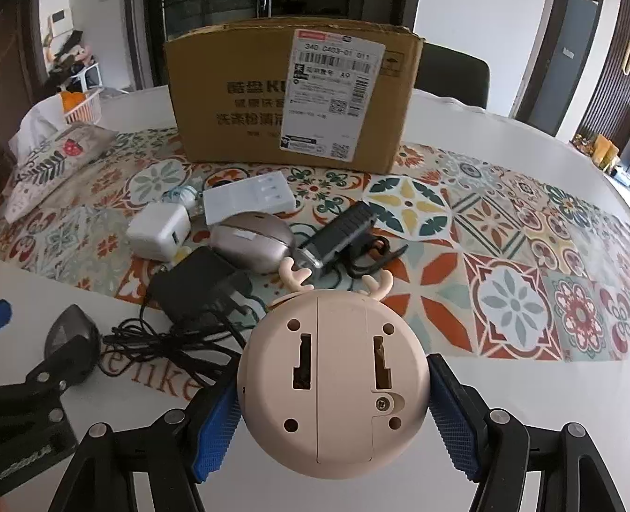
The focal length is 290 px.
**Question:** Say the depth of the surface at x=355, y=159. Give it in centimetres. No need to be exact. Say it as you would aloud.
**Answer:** Twenty-eight centimetres

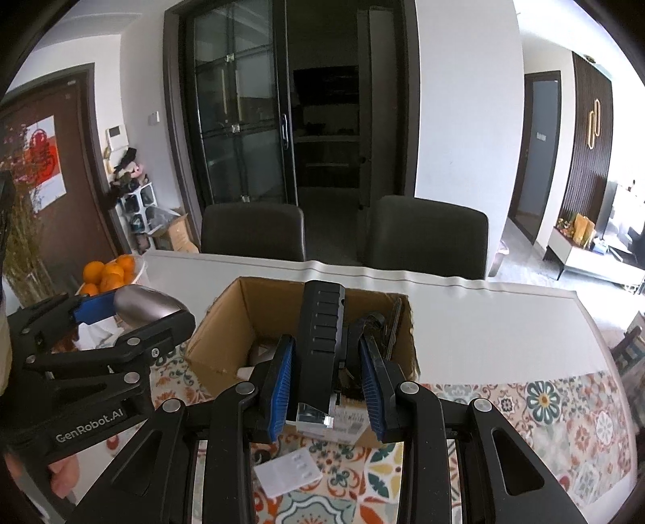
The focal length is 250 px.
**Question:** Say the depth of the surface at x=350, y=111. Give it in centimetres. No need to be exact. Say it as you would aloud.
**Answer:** Two hundred sixty-five centimetres

